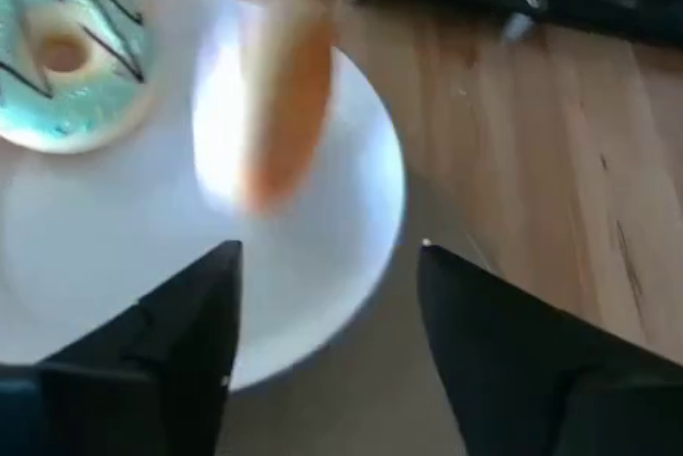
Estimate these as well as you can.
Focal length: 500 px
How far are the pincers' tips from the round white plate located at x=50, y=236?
It's 14 centimetres.
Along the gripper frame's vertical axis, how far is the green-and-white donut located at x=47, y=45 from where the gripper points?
The gripper should go 4 centimetres up.
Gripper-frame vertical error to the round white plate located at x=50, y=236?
You'd move 3 centimetres down.
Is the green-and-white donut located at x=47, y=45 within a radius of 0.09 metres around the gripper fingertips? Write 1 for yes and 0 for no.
0
